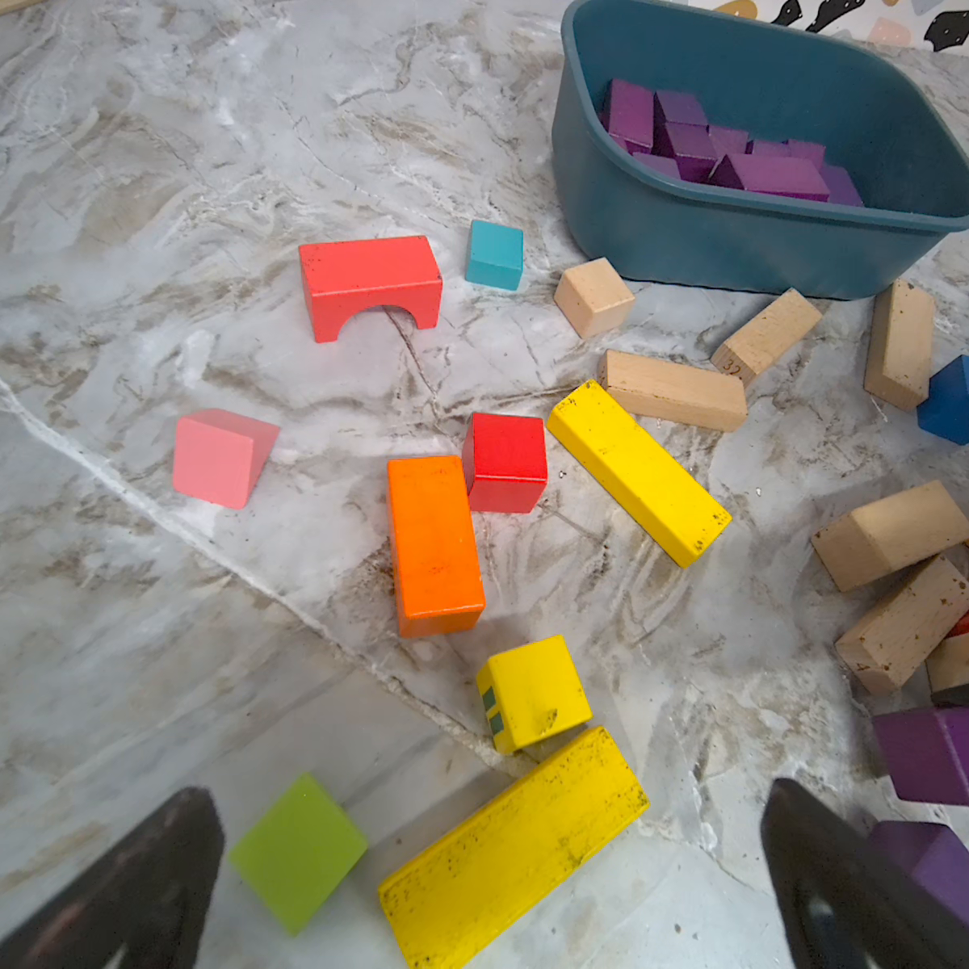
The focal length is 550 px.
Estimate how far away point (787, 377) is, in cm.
30.7
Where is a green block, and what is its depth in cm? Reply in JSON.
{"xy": [299, 853], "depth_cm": 16.4}
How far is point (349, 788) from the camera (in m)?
0.18
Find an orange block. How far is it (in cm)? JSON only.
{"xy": [438, 587], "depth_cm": 18.6}
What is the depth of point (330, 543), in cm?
21.4
